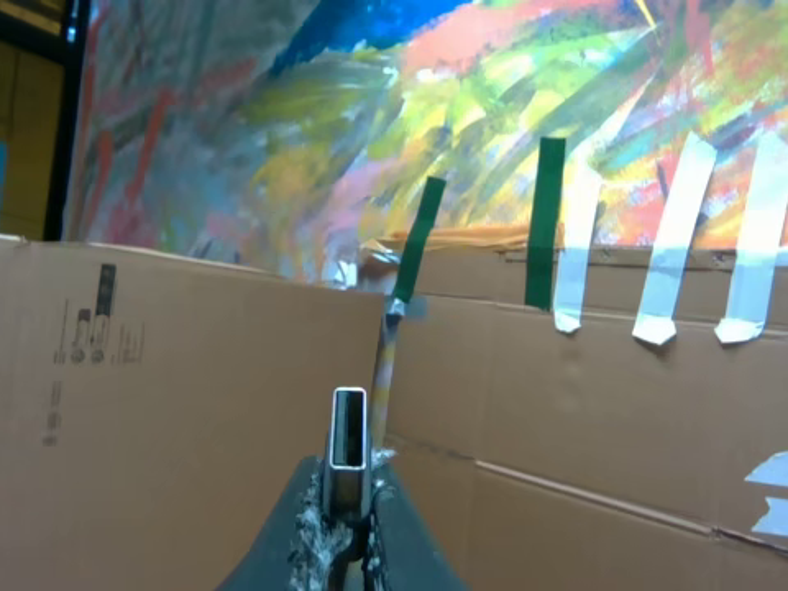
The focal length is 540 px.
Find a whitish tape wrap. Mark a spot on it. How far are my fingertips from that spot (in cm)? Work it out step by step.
Where the fingertips would meet: at (351, 484), depth ≈ 9.5 cm
Whitish tape wrap: at (655, 327), depth ≈ 78.9 cm
Ahead = object depth - fingertip depth = 78.9 - 9.5 = 69.4 cm
Right of the fingertips ≈ 44.6 cm
Down from the fingertips ≈ 1.3 cm
Distance = √(ahead² + right² + down²) = √(69.4² + 44.6² + 1.3²) = 82.5 cm
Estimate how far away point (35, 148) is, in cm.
199.2
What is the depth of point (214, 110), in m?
1.474
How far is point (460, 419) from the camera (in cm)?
96.6
